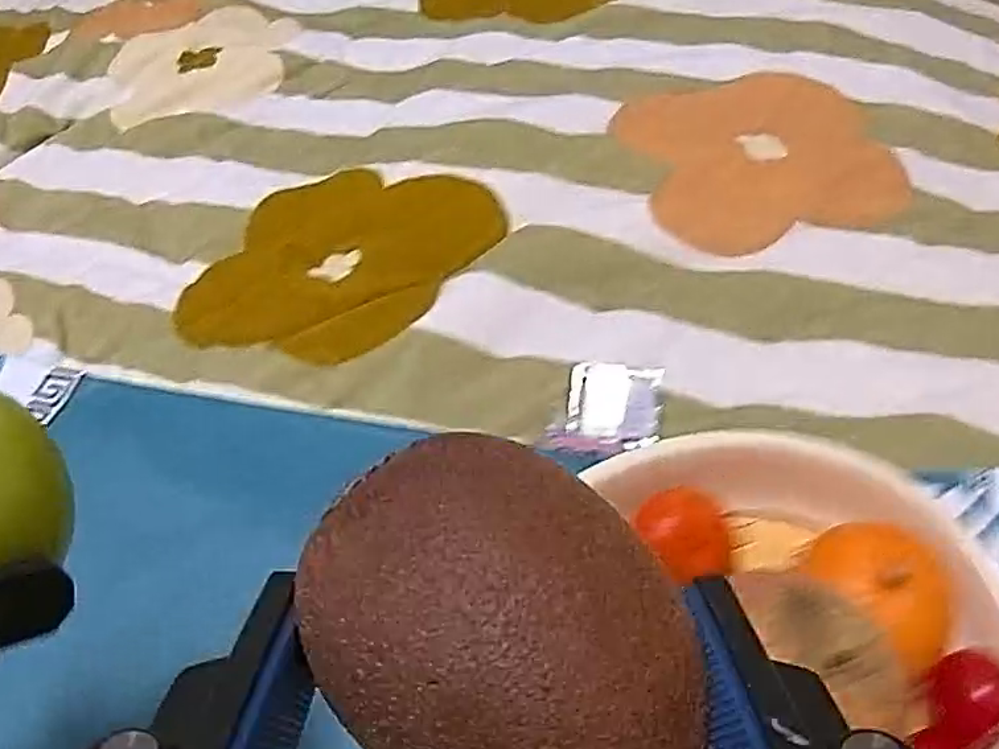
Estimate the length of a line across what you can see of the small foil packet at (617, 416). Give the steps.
Actual size ≈ 6.7 cm
Edge pixels: (564, 413), (660, 420)
Apparent size = √((660 − 564)² + (420 − 413)²) = 96 px
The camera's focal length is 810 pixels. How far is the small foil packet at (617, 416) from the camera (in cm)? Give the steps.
Depth = focal length × actual size / apparent size = 810 × 6.7 / 96 = 56.5 cm
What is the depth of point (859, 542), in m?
0.232
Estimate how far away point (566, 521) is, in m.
0.102
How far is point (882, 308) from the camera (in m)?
0.588
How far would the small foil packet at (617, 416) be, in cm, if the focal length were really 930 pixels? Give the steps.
Depth = focal length × actual size / apparent size = 930 × 6.7 / 96 = 64.9 cm
